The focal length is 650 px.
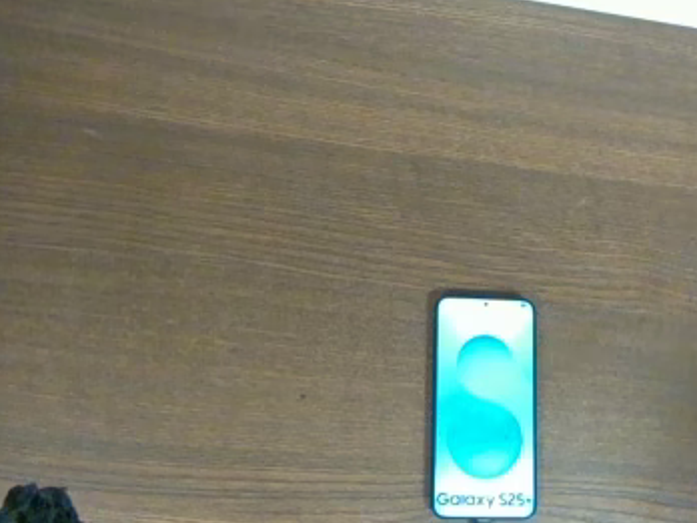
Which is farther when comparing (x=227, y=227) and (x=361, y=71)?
(x=361, y=71)

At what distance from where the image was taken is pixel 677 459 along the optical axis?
46.9 cm

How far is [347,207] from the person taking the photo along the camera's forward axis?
0.50 meters

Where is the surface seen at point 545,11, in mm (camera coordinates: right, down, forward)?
(166, -210, 544)

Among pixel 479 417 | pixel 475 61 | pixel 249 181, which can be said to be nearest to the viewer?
pixel 479 417

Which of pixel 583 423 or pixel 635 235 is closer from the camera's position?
pixel 583 423

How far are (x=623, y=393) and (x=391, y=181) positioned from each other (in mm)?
241

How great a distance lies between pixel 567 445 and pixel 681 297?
0.15 metres

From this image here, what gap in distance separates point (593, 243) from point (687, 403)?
0.470 feet

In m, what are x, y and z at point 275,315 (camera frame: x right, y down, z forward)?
(-0.052, 0.040, 0.477)

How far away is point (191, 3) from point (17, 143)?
169mm

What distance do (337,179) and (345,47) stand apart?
0.11 m

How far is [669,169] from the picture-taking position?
1.707 feet

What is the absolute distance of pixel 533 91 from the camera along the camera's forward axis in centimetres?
52.8

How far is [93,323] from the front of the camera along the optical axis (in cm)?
46.9

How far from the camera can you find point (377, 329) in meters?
0.48

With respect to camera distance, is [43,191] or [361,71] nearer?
[43,191]

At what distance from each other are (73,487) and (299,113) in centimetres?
31.3

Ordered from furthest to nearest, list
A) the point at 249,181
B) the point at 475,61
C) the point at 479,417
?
1. the point at 475,61
2. the point at 249,181
3. the point at 479,417

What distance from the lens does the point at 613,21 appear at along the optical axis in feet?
1.79

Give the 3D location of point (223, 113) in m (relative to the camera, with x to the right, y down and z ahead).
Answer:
(-0.094, -0.112, 0.508)

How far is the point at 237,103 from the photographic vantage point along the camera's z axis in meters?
0.51

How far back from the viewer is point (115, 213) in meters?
0.49
